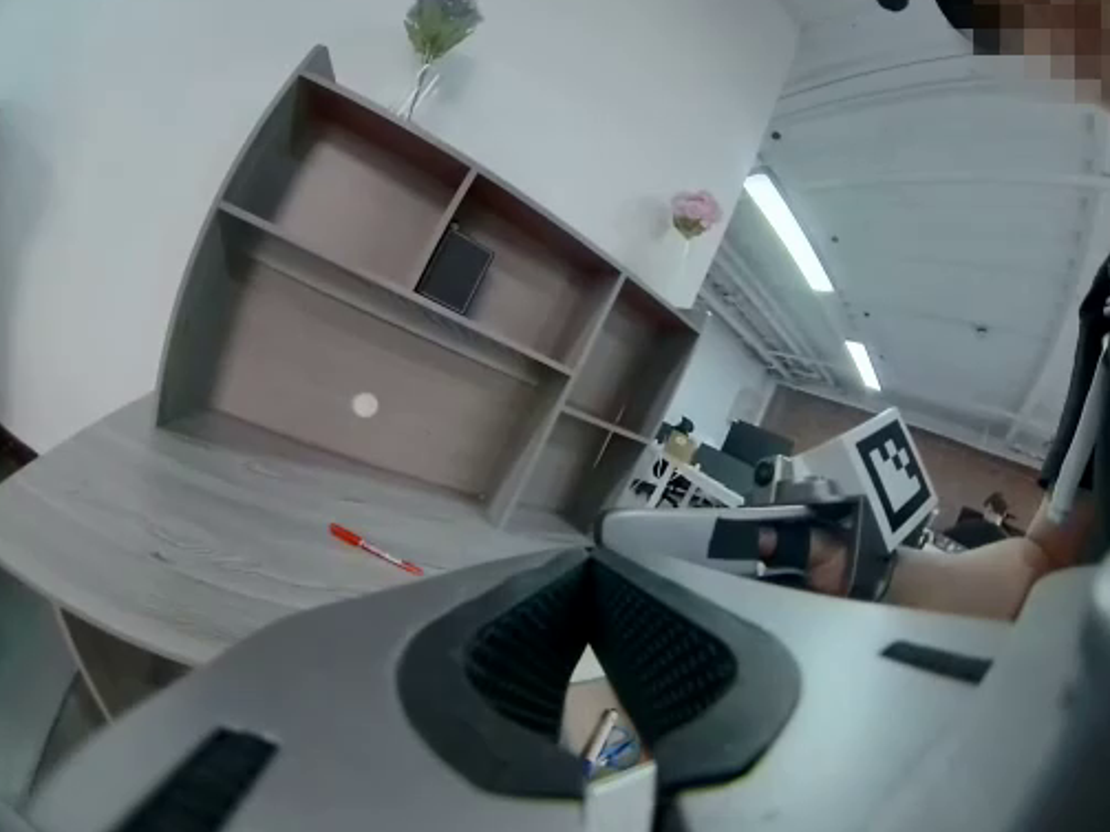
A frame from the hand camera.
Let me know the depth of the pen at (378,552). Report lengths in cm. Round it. 35 cm
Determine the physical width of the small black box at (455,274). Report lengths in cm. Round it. 8 cm
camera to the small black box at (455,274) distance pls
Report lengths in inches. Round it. 18 in
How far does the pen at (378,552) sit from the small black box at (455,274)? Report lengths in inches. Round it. 16 in
